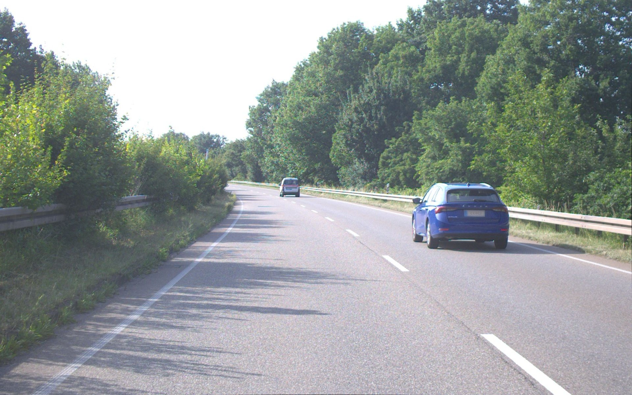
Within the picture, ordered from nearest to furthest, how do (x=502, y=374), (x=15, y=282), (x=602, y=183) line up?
1. (x=502, y=374)
2. (x=15, y=282)
3. (x=602, y=183)

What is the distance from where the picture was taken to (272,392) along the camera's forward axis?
8.05 m

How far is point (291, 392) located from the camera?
8122 mm

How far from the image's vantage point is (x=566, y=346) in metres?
10.3

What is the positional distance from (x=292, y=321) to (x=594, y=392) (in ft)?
14.8

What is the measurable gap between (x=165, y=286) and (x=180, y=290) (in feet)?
2.29

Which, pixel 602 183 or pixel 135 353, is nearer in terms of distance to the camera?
pixel 135 353

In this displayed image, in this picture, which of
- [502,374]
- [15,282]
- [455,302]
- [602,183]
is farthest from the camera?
[602,183]

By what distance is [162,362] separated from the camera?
30.9 ft

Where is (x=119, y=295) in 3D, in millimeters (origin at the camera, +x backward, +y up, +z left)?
(-14413, -1295, 2483)

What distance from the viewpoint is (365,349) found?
1014 centimetres

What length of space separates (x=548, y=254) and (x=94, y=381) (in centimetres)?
1592

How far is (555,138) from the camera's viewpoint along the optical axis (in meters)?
43.0

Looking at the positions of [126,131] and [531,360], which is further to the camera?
[126,131]

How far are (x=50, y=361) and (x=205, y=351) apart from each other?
137cm

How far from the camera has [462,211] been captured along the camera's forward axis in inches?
911

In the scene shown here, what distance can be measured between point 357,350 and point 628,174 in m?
27.3

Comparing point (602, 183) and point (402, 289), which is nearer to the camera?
point (402, 289)

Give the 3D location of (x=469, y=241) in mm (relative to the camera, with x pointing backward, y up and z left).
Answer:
(-23307, -974, -3220)

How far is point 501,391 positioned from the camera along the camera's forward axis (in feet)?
26.8

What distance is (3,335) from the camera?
959cm

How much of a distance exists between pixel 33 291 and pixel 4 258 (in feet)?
4.95

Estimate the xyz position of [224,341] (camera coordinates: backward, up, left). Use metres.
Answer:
(-10.58, -1.38, 0.84)
